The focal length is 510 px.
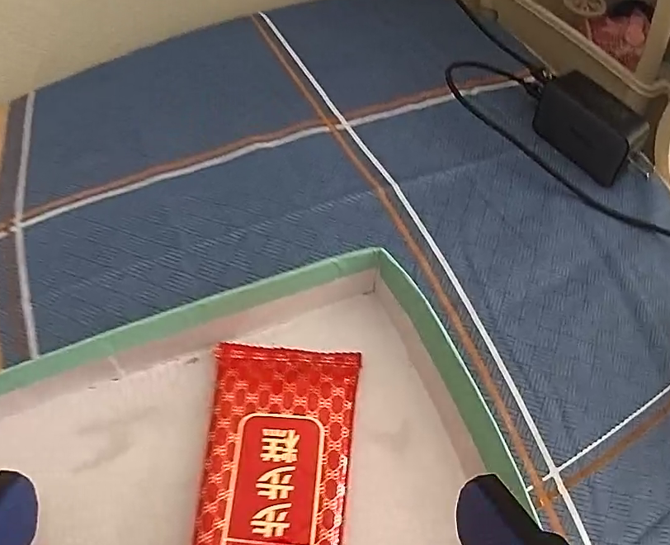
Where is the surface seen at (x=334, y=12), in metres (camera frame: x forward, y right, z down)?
(0.388, 0.008, -0.218)

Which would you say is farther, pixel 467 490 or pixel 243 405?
pixel 243 405

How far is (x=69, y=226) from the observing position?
0.25 m

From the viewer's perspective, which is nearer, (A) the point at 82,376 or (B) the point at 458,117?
(A) the point at 82,376

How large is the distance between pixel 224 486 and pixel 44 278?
0.480 feet

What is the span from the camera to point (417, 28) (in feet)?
1.23

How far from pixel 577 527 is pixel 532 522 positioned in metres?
0.12

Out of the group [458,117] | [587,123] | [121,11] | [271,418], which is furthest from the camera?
[121,11]

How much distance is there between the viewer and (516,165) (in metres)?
0.29

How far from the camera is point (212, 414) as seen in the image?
7.44 inches

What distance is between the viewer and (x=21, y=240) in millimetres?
243

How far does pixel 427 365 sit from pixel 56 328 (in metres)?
0.17

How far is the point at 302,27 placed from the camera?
0.37 metres

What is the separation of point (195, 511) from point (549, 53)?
465 mm

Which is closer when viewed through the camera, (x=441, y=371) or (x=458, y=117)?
(x=441, y=371)

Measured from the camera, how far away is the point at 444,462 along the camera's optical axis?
0.19m

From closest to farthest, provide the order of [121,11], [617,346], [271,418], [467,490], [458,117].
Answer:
[467,490] → [271,418] → [617,346] → [458,117] → [121,11]

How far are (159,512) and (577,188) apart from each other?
0.28m

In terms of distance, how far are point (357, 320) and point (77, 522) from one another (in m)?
0.15

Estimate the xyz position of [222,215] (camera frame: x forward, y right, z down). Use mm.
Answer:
(255, -57, -30)

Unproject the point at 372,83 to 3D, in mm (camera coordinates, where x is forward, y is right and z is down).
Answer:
(326, 29, -127)

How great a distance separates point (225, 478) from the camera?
17.2 cm

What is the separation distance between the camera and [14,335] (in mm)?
212
